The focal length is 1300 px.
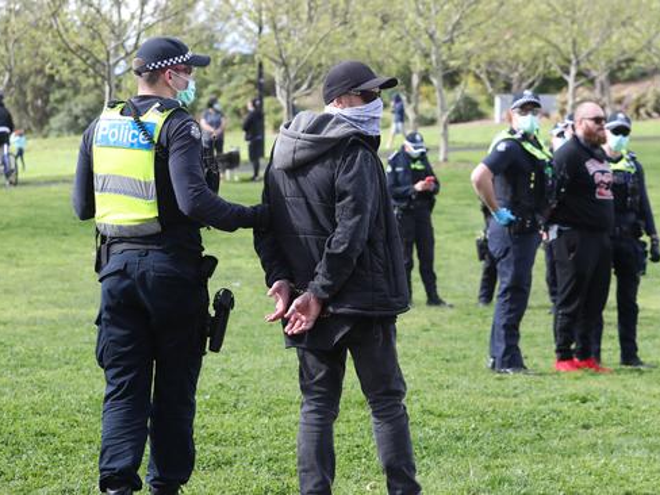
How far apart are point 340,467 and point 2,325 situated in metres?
6.63

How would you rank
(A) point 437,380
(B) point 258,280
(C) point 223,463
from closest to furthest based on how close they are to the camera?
(C) point 223,463 < (A) point 437,380 < (B) point 258,280

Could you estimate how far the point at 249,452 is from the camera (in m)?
7.03

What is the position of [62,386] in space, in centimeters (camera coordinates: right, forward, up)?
(-183, 889, -95)

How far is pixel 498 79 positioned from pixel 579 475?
202 feet

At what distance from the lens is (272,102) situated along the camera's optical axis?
60.7m

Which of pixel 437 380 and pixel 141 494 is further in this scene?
pixel 437 380

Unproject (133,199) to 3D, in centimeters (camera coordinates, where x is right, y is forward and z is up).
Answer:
(-88, 584, 22)

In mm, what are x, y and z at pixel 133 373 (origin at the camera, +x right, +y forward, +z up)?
(-891, 5883, -573)

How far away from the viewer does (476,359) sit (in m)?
11.2

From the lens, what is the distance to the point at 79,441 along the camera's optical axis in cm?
720

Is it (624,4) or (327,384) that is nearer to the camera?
(327,384)

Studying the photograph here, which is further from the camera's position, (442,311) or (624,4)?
(624,4)

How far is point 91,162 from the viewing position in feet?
19.9

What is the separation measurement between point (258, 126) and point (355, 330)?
2506 centimetres

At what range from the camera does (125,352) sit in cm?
586

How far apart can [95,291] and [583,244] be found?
25.2 feet

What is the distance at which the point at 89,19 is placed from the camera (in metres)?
31.3

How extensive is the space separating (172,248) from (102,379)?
3.60 meters

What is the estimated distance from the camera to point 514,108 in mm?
10147

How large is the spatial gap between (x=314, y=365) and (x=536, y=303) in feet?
35.7

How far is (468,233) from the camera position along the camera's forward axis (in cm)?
2486

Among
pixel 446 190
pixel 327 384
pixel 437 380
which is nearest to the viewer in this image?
pixel 327 384
